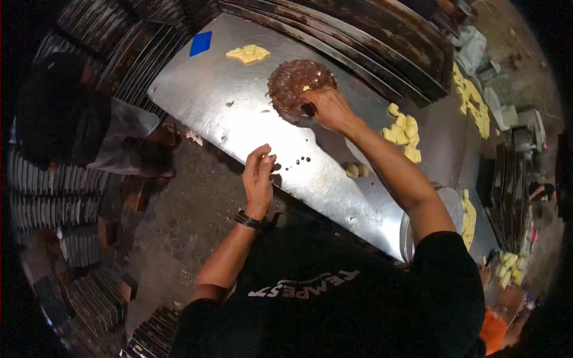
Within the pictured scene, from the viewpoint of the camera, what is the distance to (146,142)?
104.5cm

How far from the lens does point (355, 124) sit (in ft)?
1.008

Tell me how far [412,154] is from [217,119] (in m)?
0.603

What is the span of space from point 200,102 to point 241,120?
15.0 centimetres

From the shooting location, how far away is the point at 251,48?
1.601ft

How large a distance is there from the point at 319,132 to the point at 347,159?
0.103 metres

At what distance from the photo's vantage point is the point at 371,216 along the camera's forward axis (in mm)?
490

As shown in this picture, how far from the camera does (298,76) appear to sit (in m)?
0.437

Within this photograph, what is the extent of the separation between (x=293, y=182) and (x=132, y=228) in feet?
5.070

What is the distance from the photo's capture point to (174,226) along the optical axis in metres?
1.157

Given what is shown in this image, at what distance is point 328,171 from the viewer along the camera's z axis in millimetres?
486

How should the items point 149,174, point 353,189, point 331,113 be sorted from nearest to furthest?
point 331,113, point 353,189, point 149,174

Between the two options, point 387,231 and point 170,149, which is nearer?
point 387,231

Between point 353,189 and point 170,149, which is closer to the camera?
point 353,189

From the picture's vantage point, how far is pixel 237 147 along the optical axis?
478 mm

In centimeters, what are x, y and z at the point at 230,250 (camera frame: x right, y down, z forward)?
(-11.2, 14.0, 31.2)

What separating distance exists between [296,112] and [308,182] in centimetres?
18.5

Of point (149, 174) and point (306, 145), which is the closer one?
point (306, 145)

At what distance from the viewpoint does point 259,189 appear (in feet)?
1.099

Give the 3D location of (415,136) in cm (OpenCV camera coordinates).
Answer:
(41.0, -12.6, 48.7)

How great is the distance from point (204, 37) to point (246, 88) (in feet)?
1.005

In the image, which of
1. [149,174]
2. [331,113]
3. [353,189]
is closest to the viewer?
[331,113]

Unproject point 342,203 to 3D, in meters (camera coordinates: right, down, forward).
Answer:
(0.145, 0.078, 0.486)
